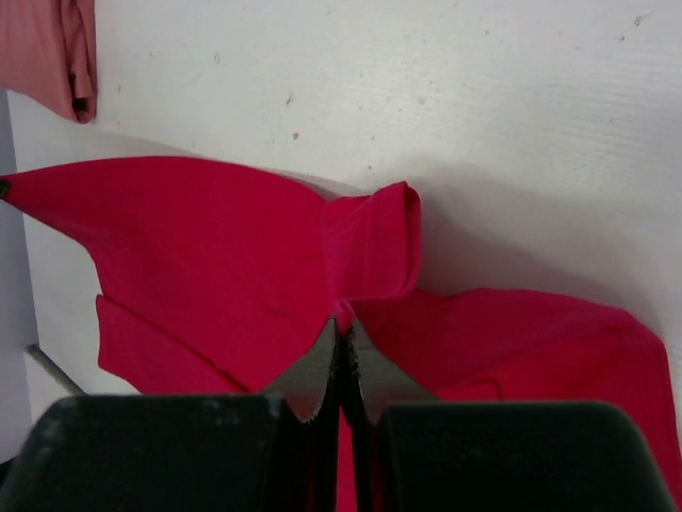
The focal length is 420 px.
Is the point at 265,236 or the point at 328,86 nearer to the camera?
the point at 328,86

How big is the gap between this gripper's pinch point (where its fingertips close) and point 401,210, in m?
0.107

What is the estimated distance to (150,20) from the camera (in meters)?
0.388

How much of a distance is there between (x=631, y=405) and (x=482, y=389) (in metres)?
0.078

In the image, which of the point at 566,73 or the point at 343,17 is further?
the point at 343,17

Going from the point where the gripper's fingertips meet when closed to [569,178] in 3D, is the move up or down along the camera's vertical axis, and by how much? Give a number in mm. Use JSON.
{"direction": "up", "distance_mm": 63}

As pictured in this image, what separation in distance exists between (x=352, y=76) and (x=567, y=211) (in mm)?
162

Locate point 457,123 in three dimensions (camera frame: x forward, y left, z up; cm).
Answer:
(25.0, -6.5, 8.3)

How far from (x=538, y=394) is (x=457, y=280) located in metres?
0.083

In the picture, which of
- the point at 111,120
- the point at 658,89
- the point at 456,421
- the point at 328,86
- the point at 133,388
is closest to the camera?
the point at 456,421

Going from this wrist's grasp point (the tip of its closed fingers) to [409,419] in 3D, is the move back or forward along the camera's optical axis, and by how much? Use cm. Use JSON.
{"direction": "back", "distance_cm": 11.7}

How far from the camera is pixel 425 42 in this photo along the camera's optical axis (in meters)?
0.250

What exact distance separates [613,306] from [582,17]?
0.147 metres

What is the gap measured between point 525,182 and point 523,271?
52 millimetres

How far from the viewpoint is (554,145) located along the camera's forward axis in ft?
0.733

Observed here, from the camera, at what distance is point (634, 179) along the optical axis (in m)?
0.207

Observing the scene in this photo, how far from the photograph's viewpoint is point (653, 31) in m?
0.190

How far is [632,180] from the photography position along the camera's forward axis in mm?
207

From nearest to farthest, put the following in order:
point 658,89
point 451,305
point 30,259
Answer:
point 658,89 → point 451,305 → point 30,259

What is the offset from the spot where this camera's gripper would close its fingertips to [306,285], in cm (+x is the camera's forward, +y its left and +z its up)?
(19.4, 3.4, -0.1)

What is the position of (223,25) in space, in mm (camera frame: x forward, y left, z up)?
(338, 103, 194)

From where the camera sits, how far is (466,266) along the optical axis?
26.7 cm

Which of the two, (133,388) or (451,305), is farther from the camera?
(133,388)

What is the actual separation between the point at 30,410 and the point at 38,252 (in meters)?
0.403

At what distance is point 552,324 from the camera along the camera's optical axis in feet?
0.748

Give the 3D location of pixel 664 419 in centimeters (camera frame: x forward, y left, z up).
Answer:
(21.6, -16.4, -8.2)

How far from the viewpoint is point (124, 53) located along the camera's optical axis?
0.423 meters
